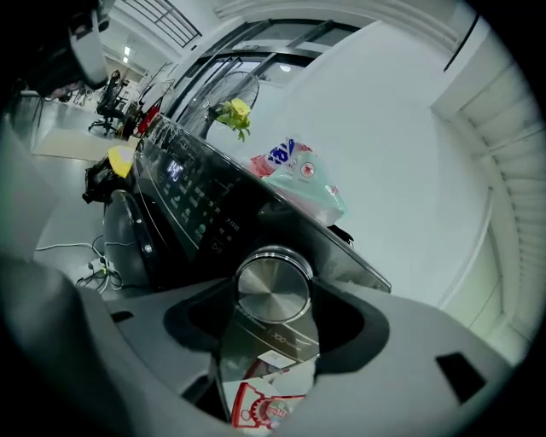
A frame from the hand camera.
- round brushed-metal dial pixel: 273,289
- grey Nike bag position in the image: can't see any grey Nike bag
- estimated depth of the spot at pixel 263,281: 0.091 meters
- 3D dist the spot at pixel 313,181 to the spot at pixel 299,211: 0.112 meters
